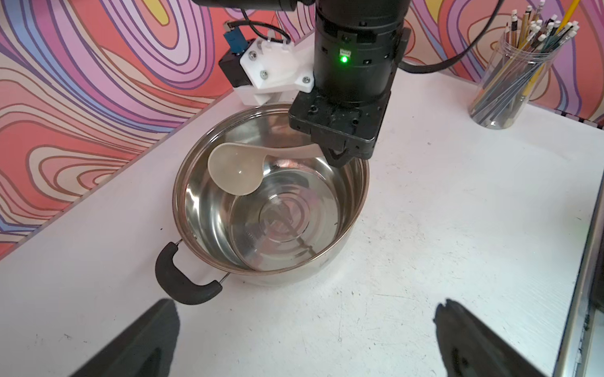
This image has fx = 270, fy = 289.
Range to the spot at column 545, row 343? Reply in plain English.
Close to 0.329 m.
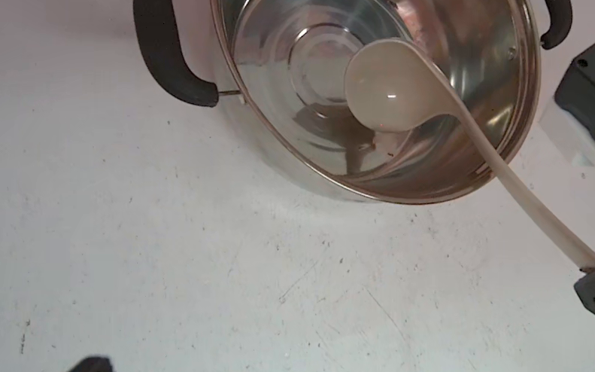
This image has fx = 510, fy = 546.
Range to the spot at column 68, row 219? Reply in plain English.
Close to 0.367 m.
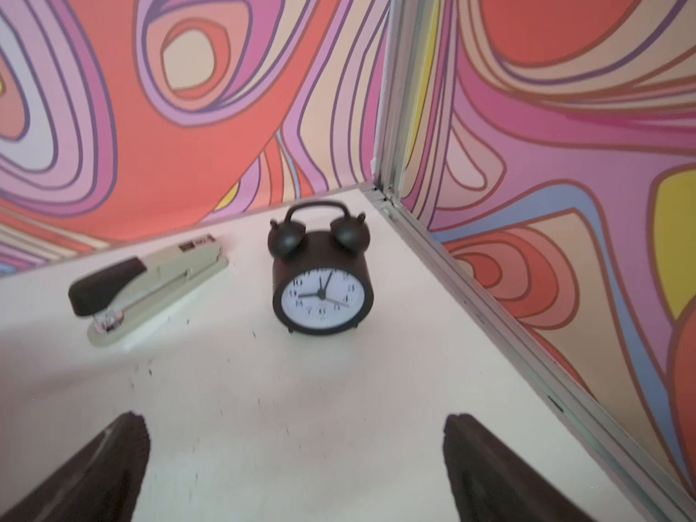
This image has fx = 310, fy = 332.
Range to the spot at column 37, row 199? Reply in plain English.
Close to 0.326 m.
